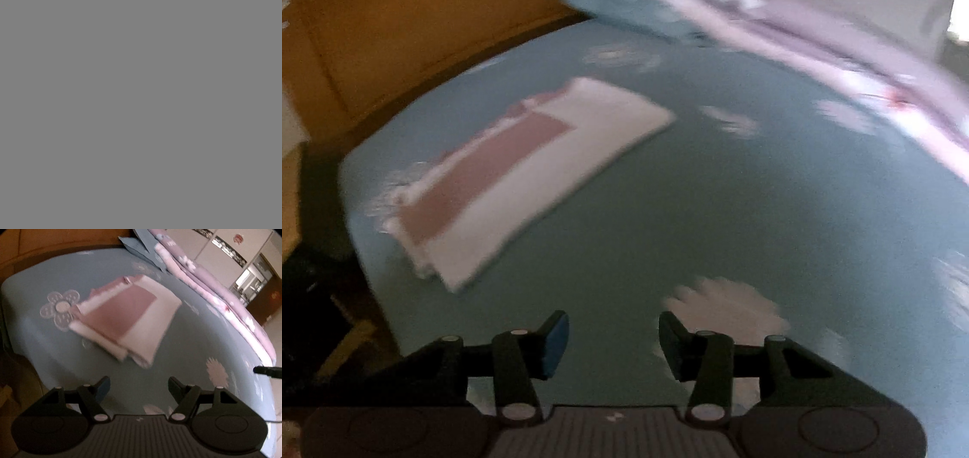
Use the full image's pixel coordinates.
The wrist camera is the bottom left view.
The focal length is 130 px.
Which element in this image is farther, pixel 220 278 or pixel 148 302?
pixel 220 278

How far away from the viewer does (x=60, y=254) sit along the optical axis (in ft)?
1.401

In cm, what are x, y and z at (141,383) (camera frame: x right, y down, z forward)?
(0.3, 7.6, 29.0)

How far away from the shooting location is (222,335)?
0.658 metres

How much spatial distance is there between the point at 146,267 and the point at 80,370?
2.563 ft

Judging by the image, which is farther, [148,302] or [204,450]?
[148,302]

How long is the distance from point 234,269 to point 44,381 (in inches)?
107.14

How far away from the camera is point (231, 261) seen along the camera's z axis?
1485 millimetres

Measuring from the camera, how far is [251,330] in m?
0.840

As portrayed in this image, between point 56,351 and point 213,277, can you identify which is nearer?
point 56,351

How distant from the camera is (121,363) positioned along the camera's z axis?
29.6 centimetres

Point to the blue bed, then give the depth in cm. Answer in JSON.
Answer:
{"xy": [185, 338], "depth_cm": 46.3}

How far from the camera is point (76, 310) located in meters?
0.317

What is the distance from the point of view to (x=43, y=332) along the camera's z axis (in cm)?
25.6

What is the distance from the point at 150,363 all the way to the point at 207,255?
241.3 cm

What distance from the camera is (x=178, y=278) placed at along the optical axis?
2.882 ft

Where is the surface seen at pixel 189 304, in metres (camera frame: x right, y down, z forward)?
(0.276, -0.249, 0.672)

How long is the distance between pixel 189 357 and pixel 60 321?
400mm
